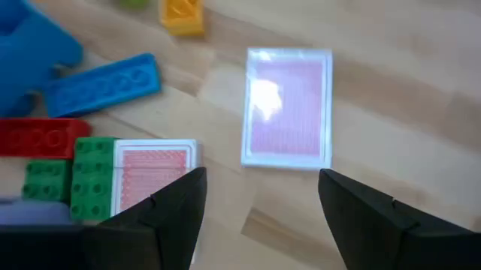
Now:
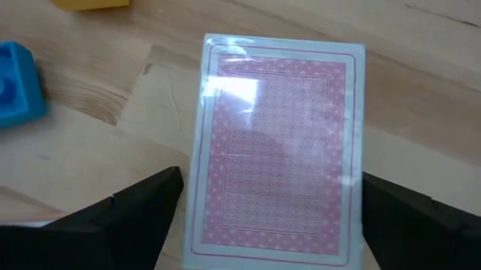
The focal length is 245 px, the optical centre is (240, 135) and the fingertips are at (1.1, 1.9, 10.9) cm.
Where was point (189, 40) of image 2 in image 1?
[238, 50]
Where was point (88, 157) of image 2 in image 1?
[182, 113]
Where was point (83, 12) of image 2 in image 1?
[180, 35]
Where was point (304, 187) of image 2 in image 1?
[301, 127]
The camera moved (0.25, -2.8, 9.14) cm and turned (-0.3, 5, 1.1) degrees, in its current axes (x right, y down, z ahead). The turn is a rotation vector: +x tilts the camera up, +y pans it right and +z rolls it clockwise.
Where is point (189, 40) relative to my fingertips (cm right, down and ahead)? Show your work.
Same point in image 1: (238, 50)
Lens distortion: small
With the camera's turn undone = (238, 50) rotated by (0.3, -5, -1.1) degrees = (215, 48)
Disparity in x = 215 - 189 = 26 px
Pixels from centre = 215 - 240 = -25 px
Depth = (focal length * move right - pixels from centre * move ahead) / disparity = (245 * 0.25 - (-25) * 9.14) / 26 = (61.25 - (-228.5)) / 26 = 289.75 / 26 = 11.1 cm
Right of the camera = (x - centre x) * depth / focal length = (189 - 240) * 11.1 / 245 = -2.3 cm
Down from the camera = (y - centre y) * depth / focal length = (40 - 135) * 11.1 / 245 = -4.3 cm
Offset = (right, down, depth) - fingertips = (-2.3, -4.3, 11.1) - (1.1, 1.9, 10.9) = (-3.4, -6.2, 0.2) cm
Would the fingertips close on that exact spot? no
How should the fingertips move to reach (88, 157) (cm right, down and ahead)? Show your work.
Same point in image 1: (182, 113)
Lens distortion: small
With the camera's turn undone = (182, 113) rotated by (0.3, -5, -1.1) degrees = (158, 112)
Disparity in x = 158 - 88 = 70 px
Pixels from centre = 158 - 240 = -82 px
Depth = (focal length * move right - pixels from centre * move ahead) / disparity = (245 * 0.25 - (-82) * 9.14) / 70 = (61.25 - (-749.48)) / 70 = 810.73 / 70 = 11.6 cm
Right of the camera = (x - centre x) * depth / focal length = (88 - 240) * 11.6 / 245 = -7.2 cm
Down from the camera = (y - centre y) * depth / focal length = (157 - 135) * 11.6 / 245 = 1.0 cm
Offset = (right, down, depth) - fingertips = (-7.2, 1.0, 11.6) - (1.1, 1.9, 10.9) = (-8.3, -0.9, 0.7) cm
Would the fingertips close on that exact spot? no
